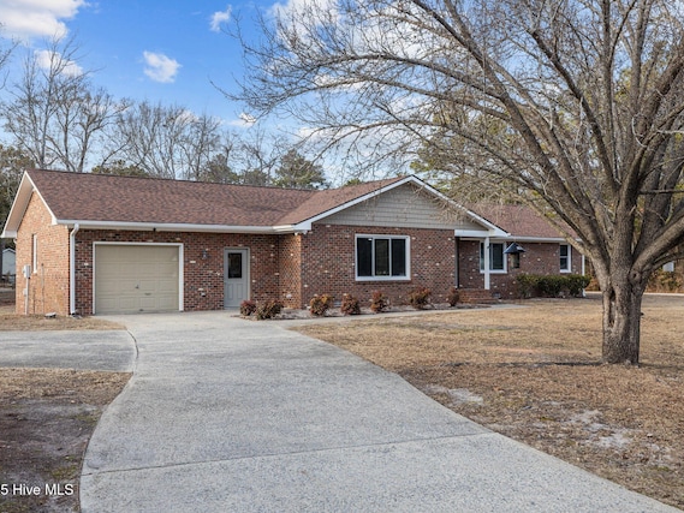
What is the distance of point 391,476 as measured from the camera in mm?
4590

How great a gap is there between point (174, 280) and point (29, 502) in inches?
589

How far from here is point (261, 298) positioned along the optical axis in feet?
65.4

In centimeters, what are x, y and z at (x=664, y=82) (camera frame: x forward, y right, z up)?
(786, 406, 220)

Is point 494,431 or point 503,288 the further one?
point 503,288

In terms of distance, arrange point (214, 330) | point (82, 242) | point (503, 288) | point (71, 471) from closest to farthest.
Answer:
point (71, 471) → point (214, 330) → point (82, 242) → point (503, 288)

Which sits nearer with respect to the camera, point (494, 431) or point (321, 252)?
point (494, 431)

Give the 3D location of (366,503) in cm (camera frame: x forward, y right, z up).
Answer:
(408, 16, -161)

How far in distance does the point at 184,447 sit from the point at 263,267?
14898 millimetres

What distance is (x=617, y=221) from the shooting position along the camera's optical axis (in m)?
8.77

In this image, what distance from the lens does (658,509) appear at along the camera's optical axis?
397 centimetres

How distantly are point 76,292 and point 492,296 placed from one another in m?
14.9

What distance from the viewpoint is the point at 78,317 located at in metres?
16.6

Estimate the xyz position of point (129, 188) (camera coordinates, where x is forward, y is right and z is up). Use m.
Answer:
(19.96, -6.76, 2.18)

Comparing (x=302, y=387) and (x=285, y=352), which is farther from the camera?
(x=285, y=352)

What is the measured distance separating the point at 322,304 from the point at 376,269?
3.84 m

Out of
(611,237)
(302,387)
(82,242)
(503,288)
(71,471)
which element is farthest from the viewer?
(503,288)

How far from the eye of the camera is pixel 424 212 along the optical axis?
21190mm

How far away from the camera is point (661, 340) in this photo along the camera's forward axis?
493 inches

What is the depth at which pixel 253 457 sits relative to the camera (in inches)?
197

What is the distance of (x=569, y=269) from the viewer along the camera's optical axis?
28.2 metres

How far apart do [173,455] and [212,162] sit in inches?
1520

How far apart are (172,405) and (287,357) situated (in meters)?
3.30
